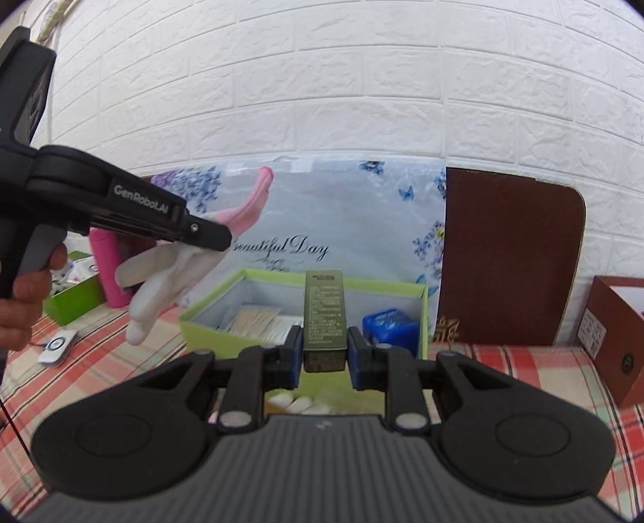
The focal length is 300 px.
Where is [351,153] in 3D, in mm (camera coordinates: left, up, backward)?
(-39, 143, -382)

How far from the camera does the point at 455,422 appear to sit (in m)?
0.052

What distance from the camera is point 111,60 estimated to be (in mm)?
428

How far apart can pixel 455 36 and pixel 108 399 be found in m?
0.459

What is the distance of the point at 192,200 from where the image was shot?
44.8 cm

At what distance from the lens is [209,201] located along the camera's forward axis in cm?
43.8

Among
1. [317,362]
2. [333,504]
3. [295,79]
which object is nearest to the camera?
[333,504]

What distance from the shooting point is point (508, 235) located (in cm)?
33.2

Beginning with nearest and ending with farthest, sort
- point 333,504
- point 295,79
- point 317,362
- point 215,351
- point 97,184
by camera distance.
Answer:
point 333,504 → point 97,184 → point 317,362 → point 215,351 → point 295,79

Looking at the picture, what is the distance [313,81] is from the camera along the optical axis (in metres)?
0.360

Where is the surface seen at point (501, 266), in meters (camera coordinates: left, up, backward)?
(-0.238, -0.009, -0.347)

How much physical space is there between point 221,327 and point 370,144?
1.054 ft

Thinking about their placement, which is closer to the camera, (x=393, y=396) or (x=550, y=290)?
(x=393, y=396)

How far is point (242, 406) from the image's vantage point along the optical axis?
6.2 centimetres

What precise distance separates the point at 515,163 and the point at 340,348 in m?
0.355

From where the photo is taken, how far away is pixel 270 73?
14.56 inches

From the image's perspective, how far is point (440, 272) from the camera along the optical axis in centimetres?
37.5

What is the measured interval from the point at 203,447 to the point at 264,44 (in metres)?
0.475

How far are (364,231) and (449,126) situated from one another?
181mm

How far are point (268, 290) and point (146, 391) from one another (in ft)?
1.302

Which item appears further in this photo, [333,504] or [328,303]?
[328,303]

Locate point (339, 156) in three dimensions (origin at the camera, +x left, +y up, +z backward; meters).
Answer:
(-0.022, 0.140, -0.387)

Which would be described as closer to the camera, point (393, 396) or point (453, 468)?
point (453, 468)
